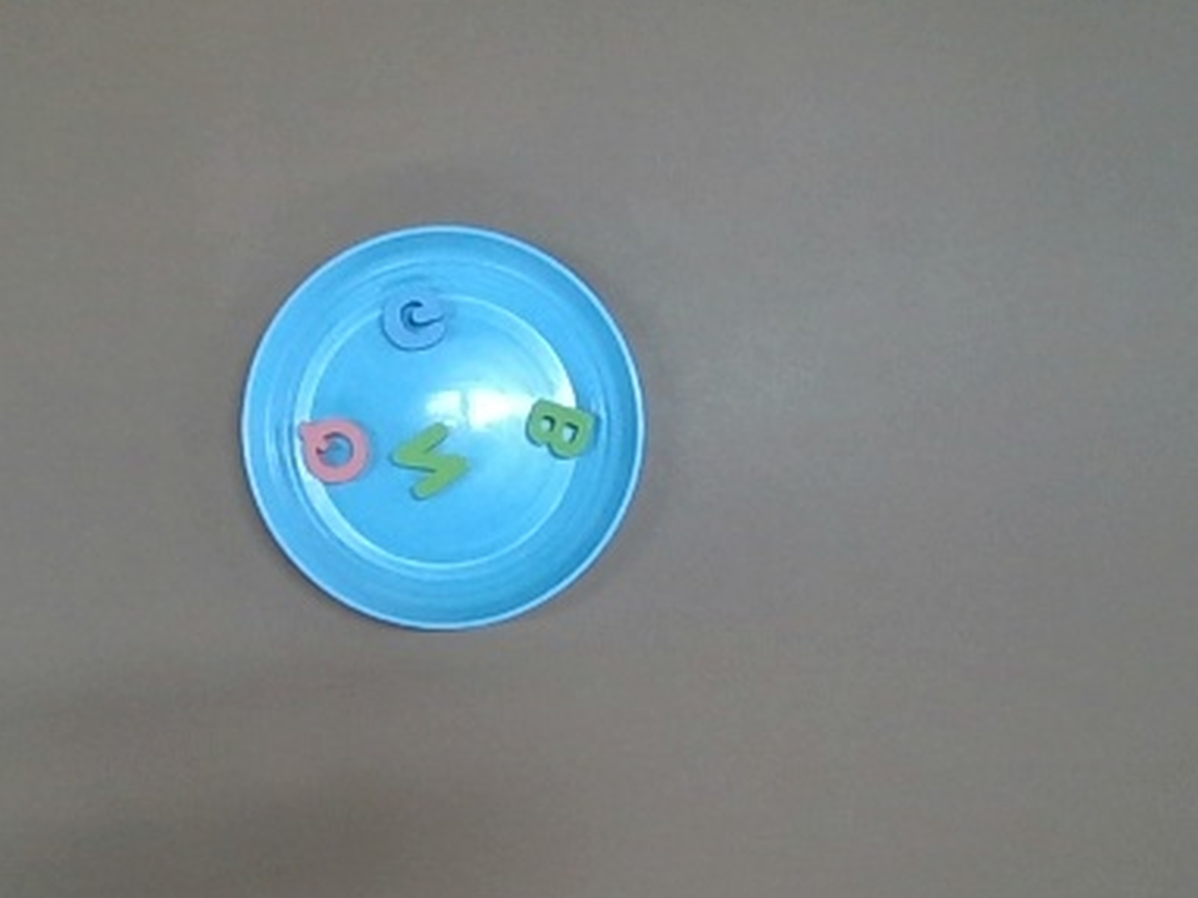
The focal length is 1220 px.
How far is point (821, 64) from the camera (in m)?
0.616
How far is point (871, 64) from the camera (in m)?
0.616
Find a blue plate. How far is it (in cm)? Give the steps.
Pixel: (445, 392)
Opposite edges: (442, 226), (442, 627)
Span in pixels = 627 - 226 = 401 px
Actual span ≈ 20.0 cm
Depth = focal length · actual span / span in pixels = 1220 · 20.0 / 401 = 60.8 cm
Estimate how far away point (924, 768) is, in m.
0.630
